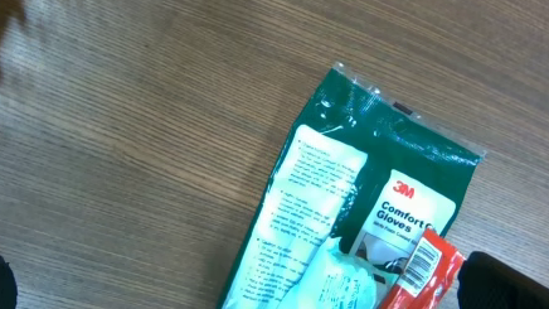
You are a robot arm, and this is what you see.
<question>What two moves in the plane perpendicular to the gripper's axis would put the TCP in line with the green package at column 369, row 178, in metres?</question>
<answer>right: 0.082 metres / down: 0.074 metres</answer>
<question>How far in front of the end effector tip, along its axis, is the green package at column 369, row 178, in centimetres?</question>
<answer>16.0 centimetres</answer>
